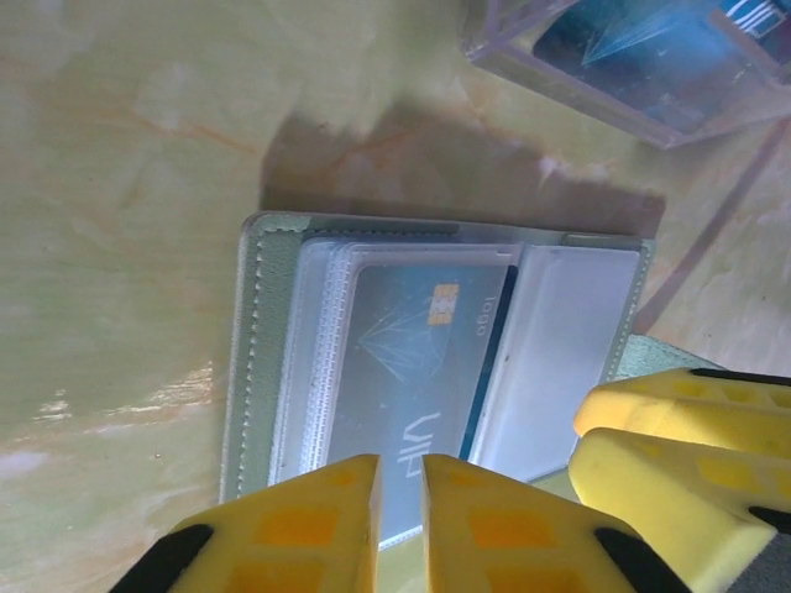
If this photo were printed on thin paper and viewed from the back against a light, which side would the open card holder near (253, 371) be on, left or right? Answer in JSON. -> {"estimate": "right"}
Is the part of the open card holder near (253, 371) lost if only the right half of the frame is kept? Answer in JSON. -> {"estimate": "yes"}
